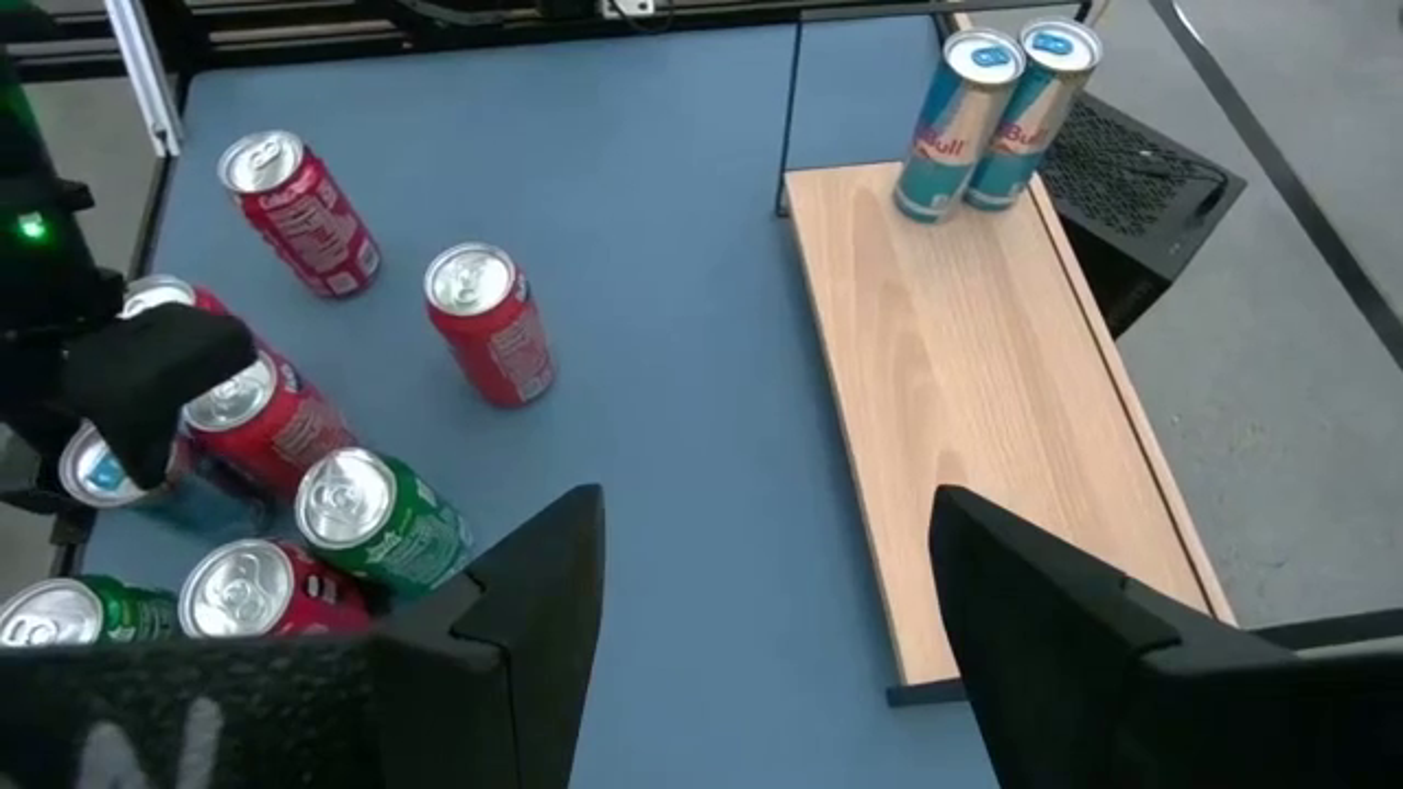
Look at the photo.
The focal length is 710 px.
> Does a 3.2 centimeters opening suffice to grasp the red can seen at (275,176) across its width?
no
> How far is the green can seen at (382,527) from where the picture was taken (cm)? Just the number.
35.8
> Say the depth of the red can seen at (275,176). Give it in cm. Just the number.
46.3
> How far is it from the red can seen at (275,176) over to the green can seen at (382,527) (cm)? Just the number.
26.5
